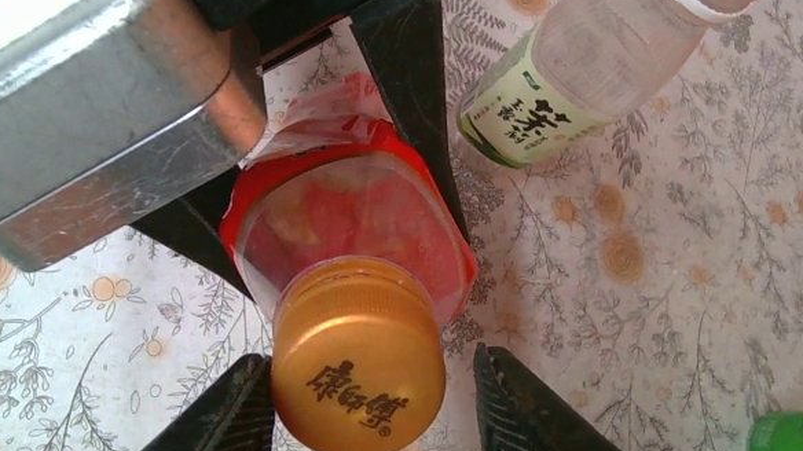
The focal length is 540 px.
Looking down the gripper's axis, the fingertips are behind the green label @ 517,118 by 208 mm.
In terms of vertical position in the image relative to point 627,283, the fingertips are further down.
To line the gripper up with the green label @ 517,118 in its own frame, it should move 80 mm right and 22 mm down.
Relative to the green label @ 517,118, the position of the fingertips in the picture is lower.
